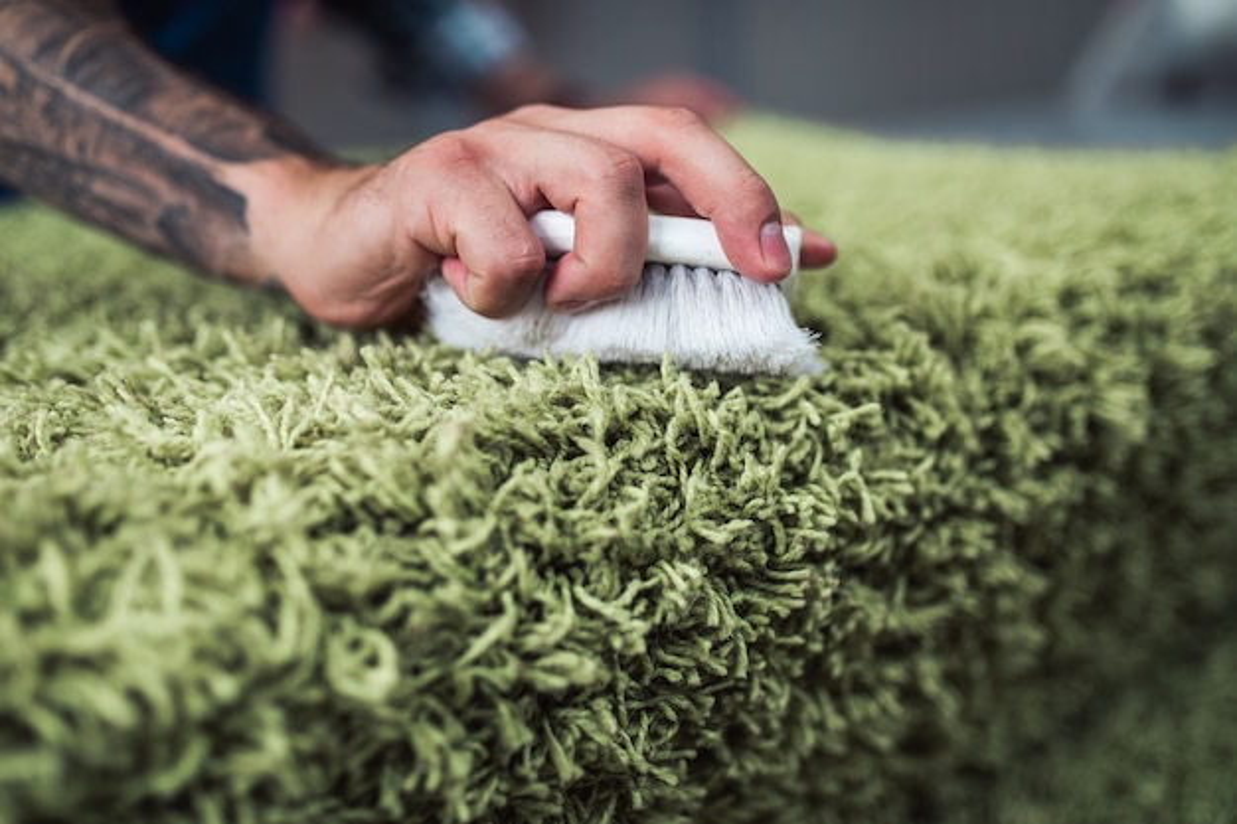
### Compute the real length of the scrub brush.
13.5 centimeters

